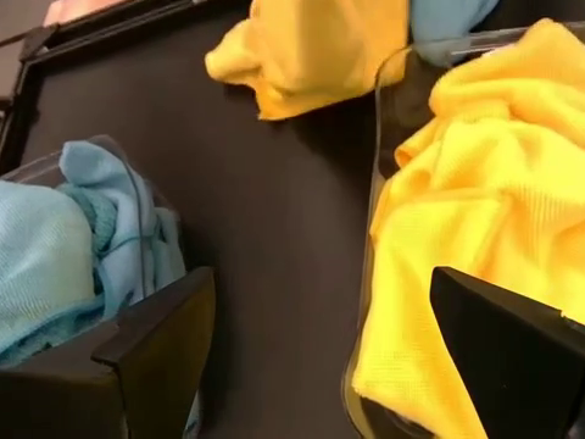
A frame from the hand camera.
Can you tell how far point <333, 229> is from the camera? around 34.4 centimeters
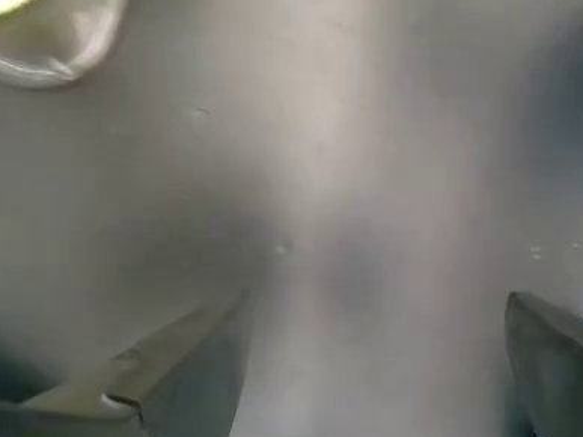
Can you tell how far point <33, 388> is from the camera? around 17.9 centimeters
